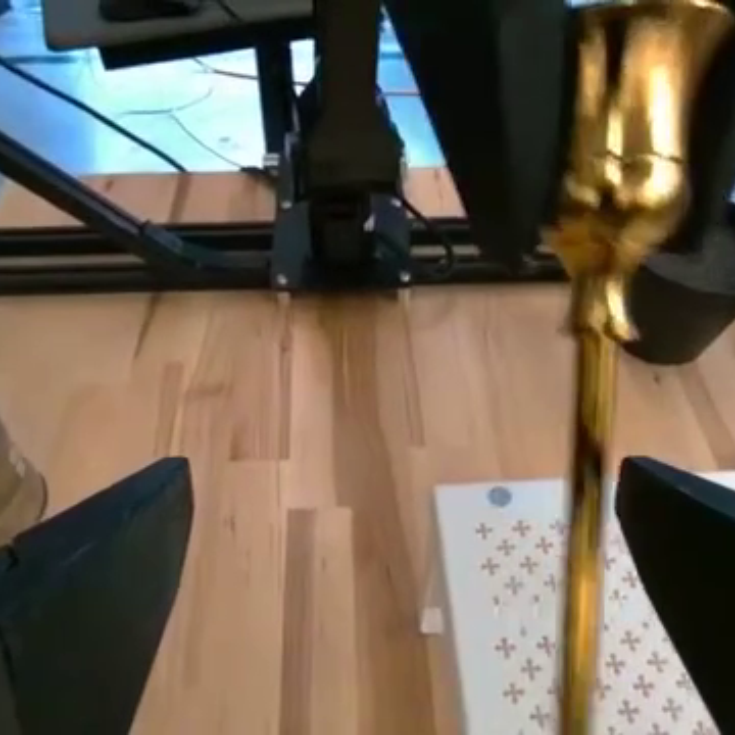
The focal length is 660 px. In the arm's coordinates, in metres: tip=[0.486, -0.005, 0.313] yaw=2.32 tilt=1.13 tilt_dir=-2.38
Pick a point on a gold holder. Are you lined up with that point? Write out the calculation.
Gold holder: at (650, 41)
Going straight down, the gripper lands: below the image
Gap right in the image ≈ 0.031 m
Gap up in the image ≈ 0.031 m
Image right, in the arm's axes = (cos(yaw), sin(yaw)) = (cos(2.32), sin(2.32)) = (-0.681, 0.732)
Image up, in the arm's axes = (-sin(yaw), cos(yaw)) = (-0.732, -0.681)
Move = gap right × image right + gap up × image up = 0.031 × (-0.681, 0.732) + 0.031 × (-0.732, -0.681) = (-0.044, 0.002) m
Target = tip + move = (0.486, -0.005) + (-0.044, 0.002) = (0.442, -0.003) m
Distance to move = √((-0.044)² + 0.002²) = 0.044 m
Lined up (within 0.02 m)? 0.044 ≥ 0.02, so no
